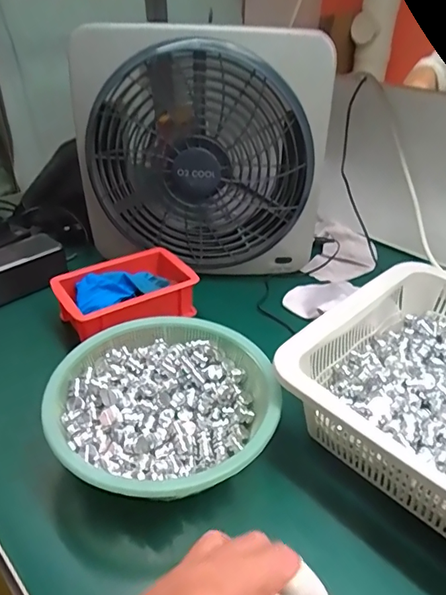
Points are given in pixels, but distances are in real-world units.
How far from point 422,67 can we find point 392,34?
1.48 metres

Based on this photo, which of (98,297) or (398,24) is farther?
(398,24)

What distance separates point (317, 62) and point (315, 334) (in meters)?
0.31

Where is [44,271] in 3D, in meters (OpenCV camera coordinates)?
(-0.230, -0.033, 0.603)

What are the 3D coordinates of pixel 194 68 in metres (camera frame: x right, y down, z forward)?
(-0.032, -0.258, 0.528)

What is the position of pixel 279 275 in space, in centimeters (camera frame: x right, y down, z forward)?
(7.9, -3.1, 65.2)

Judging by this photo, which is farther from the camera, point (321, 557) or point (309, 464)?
point (309, 464)

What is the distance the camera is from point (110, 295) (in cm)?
52.5

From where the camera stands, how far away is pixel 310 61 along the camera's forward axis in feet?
1.68

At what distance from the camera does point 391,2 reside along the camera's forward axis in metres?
2.18

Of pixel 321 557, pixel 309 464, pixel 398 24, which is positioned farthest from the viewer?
pixel 398 24

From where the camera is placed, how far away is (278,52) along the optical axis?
50.7 centimetres

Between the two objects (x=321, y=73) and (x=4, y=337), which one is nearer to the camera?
(x=321, y=73)

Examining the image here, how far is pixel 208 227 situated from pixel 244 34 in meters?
0.23

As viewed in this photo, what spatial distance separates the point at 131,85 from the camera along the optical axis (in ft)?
1.73

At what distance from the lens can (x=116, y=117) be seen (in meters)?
0.56

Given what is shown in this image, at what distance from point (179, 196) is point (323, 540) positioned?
1.317ft

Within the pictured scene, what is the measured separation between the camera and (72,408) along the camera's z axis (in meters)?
0.39

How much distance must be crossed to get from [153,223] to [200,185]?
0.09m

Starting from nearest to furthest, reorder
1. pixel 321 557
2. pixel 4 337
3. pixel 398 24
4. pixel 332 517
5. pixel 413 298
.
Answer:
pixel 321 557
pixel 332 517
pixel 413 298
pixel 4 337
pixel 398 24

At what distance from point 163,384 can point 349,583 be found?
0.21 m

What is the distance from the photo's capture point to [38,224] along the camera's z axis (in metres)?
0.73

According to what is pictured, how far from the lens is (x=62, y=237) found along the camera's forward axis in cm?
73.4
